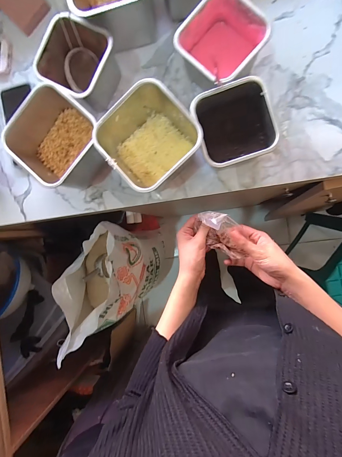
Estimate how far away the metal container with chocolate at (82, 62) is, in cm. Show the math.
Endpoints: (41, 41), (119, 80)
Physical size ≈ 16.1 cm
Size in the image = √((119 - 41)² + (80 - 41)²) = 87 px
Focal length ≈ 240 px
Distance = focal length × physical size / size in the image = 240 × 16.1 / 87 = 44.4 cm
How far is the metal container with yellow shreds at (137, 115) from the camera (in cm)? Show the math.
Endpoints: (180, 102), (114, 170)
Physical size ≈ 16.4 cm
Size in the image = √((180 - 114)² + (170 - 102)²) = 95 px
Distance = focal length × physical size / size in the image = 240 × 16.4 / 95 = 41.4 cm
